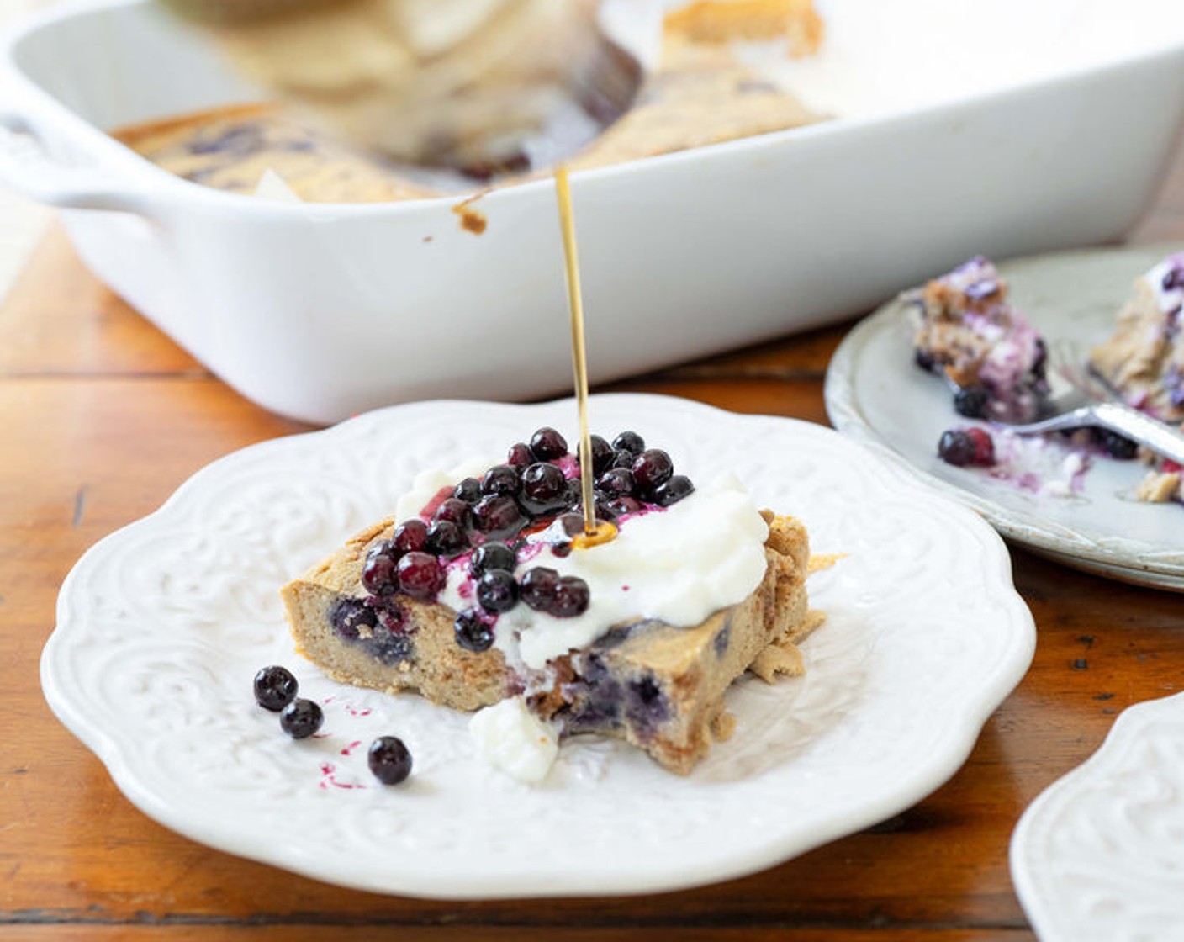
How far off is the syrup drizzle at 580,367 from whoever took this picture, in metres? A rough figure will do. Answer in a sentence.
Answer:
The syrup drizzle at 580,367 appears at a camera distance of 0.48 m.
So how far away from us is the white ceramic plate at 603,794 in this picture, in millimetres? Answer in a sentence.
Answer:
Relative to the camera, the white ceramic plate at 603,794 sits at a depth of 449 mm.
